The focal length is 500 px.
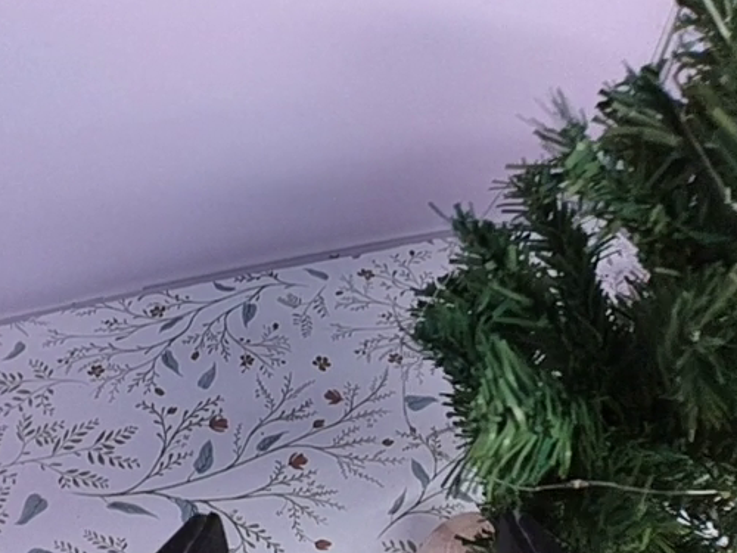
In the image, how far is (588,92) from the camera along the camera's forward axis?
2.190 ft

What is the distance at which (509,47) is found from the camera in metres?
0.545

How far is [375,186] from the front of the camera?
59.2cm

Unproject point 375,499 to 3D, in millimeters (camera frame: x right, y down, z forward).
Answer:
(6, 177, 374)

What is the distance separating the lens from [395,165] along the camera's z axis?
23.03 inches

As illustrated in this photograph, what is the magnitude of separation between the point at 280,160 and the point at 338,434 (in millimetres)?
277

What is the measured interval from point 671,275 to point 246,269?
0.483 m

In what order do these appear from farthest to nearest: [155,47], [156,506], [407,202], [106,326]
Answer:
[407,202] > [106,326] > [155,47] > [156,506]

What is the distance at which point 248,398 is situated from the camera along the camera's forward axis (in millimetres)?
424

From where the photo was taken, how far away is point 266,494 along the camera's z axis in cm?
35.9

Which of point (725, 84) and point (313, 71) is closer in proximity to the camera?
point (725, 84)

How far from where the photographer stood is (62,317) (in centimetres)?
43.9

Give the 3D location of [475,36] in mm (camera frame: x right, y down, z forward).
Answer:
(120, -269, 513)

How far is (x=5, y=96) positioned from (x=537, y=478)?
440 millimetres

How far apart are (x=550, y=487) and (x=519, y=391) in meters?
0.038

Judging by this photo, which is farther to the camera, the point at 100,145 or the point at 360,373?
the point at 360,373

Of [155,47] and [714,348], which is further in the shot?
[155,47]

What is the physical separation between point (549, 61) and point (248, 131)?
0.399 meters

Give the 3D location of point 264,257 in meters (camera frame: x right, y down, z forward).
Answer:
(-0.121, -0.022, 0.575)

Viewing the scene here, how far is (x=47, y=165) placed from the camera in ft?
1.229

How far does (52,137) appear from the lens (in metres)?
0.362

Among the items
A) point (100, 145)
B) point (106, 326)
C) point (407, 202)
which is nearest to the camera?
point (100, 145)

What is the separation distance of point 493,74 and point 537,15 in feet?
0.314
